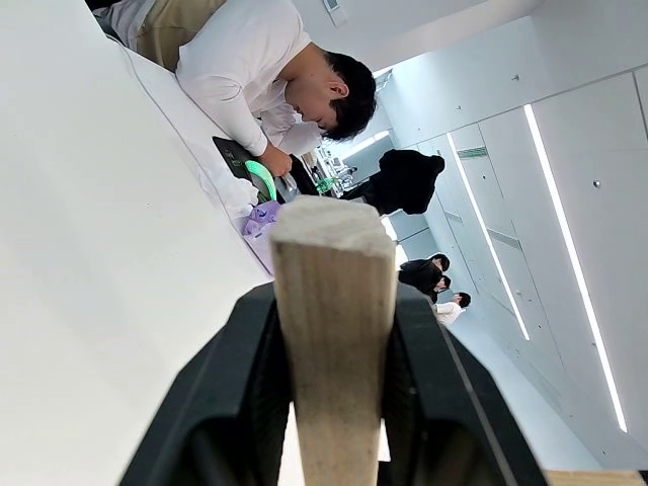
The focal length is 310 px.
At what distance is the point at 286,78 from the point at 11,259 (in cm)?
89.5

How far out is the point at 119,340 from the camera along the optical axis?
0.736ft

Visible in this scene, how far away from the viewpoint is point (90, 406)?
0.185m

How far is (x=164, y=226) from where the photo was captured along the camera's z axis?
13.24 inches

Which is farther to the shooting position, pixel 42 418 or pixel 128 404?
pixel 128 404

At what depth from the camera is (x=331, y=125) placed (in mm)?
961

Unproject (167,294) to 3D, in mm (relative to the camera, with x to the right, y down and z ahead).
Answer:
(-156, 28, 293)

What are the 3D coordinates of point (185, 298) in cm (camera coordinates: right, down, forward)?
(-14.8, 3.4, 31.4)

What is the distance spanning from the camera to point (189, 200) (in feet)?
1.354

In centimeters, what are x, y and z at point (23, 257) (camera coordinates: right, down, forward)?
(-19.0, -0.4, 18.9)

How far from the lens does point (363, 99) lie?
930mm

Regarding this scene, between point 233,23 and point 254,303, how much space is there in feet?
2.482

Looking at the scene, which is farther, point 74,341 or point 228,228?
point 228,228

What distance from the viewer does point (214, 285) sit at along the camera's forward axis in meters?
0.372

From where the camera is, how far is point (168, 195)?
372mm

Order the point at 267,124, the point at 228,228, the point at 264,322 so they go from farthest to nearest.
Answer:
the point at 267,124 → the point at 228,228 → the point at 264,322

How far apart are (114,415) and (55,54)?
34.6 cm

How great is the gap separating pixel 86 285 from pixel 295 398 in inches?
8.66

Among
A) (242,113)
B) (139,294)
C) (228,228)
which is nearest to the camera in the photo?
(139,294)

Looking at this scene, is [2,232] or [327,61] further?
[327,61]

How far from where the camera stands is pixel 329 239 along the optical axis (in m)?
0.060

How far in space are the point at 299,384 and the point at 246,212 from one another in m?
0.527

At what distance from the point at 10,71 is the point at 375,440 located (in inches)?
14.55
